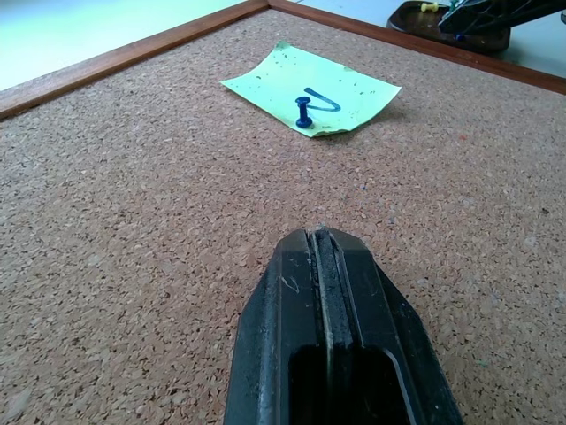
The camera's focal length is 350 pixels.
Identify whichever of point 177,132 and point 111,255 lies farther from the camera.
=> point 177,132
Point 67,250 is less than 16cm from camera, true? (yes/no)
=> yes
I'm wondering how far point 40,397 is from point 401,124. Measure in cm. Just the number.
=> 16.6
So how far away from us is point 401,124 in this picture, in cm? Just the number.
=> 16.7
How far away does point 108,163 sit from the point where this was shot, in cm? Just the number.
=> 13.4
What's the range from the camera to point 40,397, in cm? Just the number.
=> 7.9
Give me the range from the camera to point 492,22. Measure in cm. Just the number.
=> 23.2
